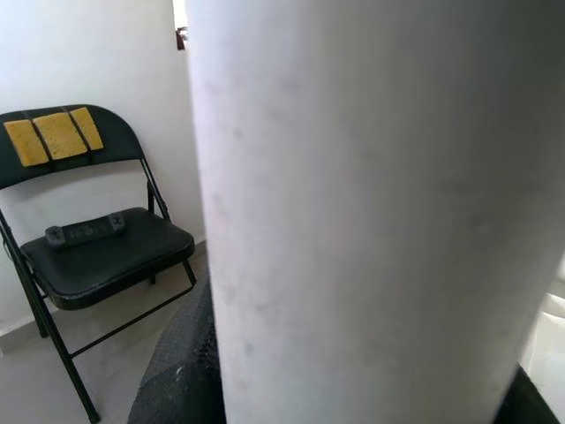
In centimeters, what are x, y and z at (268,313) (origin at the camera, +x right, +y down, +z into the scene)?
(-0.3, 1.8, 6.3)

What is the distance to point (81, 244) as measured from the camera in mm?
933

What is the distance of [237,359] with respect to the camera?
69 mm

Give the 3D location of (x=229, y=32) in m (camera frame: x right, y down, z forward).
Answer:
(-0.008, -0.026, 0.052)

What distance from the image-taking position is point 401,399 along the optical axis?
64 millimetres

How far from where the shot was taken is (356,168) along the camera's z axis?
2.04 inches

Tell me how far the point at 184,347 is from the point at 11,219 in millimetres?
1108

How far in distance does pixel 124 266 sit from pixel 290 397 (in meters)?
0.908

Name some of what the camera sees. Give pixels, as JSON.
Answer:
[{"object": "black folding chair", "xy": [97, 247]}]

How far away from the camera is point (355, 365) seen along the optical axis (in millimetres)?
62

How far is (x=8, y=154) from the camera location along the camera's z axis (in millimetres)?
865

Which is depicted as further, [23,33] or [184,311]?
[23,33]

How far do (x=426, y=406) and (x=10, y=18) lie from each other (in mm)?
1123

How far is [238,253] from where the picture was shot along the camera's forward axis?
0.062 metres

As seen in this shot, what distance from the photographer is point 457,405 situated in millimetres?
65

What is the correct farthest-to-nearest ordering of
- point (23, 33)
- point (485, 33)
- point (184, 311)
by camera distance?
point (23, 33) → point (184, 311) → point (485, 33)

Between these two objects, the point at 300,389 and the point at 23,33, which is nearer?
the point at 300,389

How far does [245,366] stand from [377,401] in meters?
0.025
